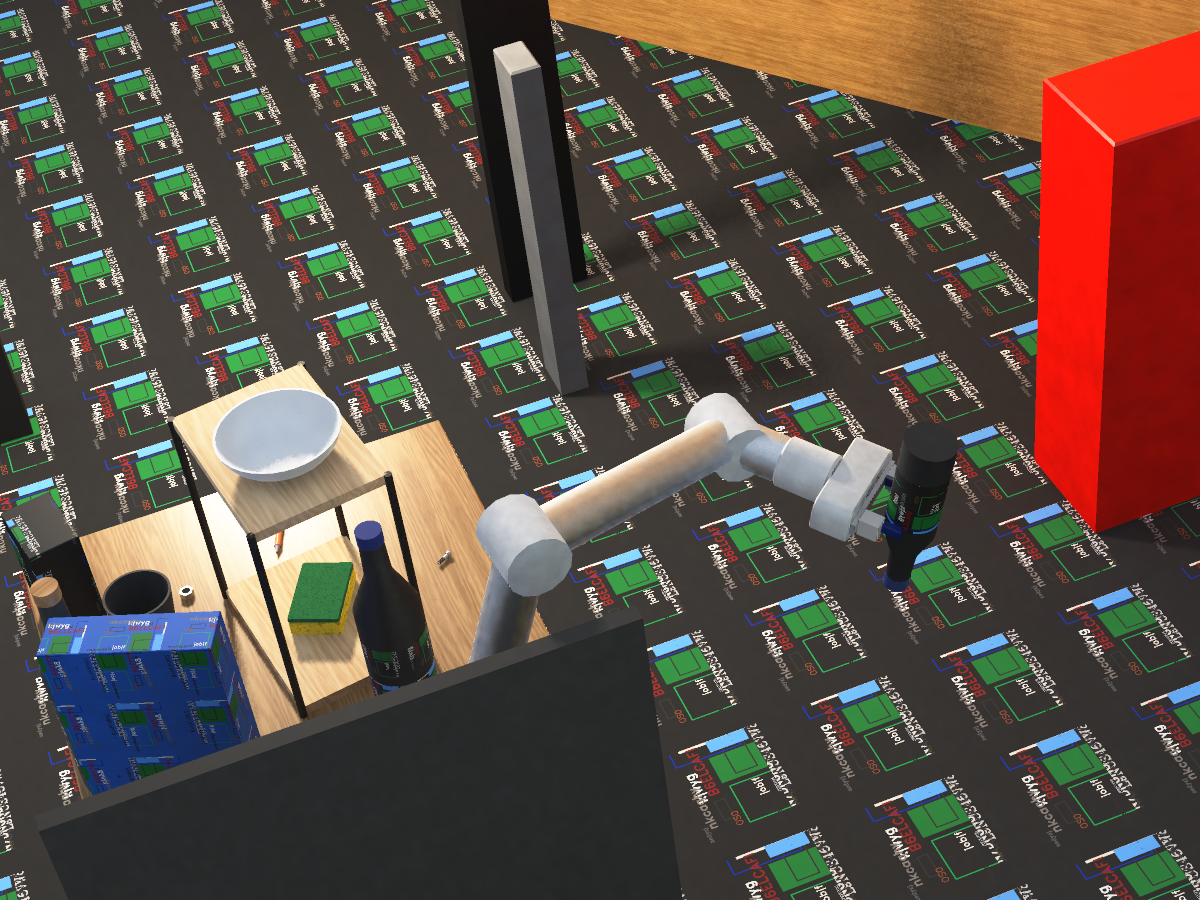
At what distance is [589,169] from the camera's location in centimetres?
492.1

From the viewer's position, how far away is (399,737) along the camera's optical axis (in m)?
2.12

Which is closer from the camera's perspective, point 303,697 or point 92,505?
point 303,697

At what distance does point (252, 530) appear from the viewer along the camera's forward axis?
2420mm

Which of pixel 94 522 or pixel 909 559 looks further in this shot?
pixel 94 522

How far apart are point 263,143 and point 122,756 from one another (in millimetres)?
2937

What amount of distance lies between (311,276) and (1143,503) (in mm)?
1836

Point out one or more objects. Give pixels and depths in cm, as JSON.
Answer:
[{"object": "bottle", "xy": [389, 618], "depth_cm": 243.1}]

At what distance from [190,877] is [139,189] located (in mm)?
3163

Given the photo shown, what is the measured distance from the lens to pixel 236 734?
2381 mm

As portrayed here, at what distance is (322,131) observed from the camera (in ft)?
16.93

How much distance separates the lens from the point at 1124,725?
3.57m

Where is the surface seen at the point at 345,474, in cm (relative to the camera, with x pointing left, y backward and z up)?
(28.3, -247.3, -2.7)

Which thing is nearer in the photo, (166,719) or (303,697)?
(166,719)

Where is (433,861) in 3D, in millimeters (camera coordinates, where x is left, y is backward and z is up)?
(168, -2247, -415)

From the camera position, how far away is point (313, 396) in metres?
2.53

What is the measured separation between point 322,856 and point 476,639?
0.27 m

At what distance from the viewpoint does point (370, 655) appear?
97.38 inches
